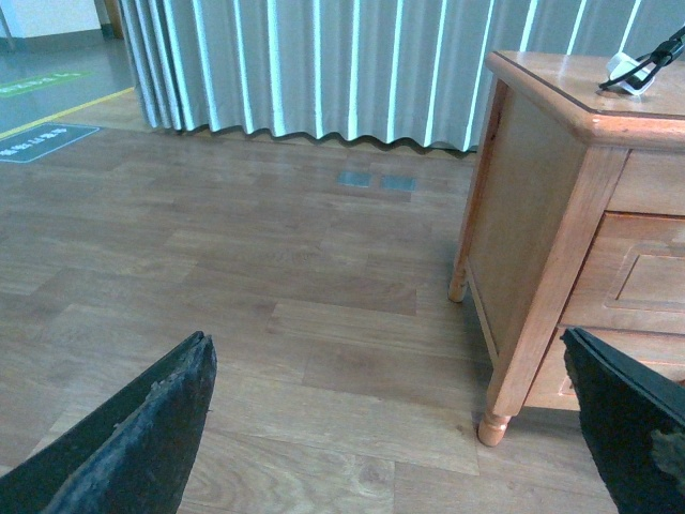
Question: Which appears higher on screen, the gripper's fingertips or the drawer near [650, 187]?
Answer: the drawer near [650, 187]

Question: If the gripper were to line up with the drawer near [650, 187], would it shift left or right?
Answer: right

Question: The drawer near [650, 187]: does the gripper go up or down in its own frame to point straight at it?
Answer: down

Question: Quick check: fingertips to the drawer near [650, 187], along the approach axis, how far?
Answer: 30.2 cm

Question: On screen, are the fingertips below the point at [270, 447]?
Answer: no

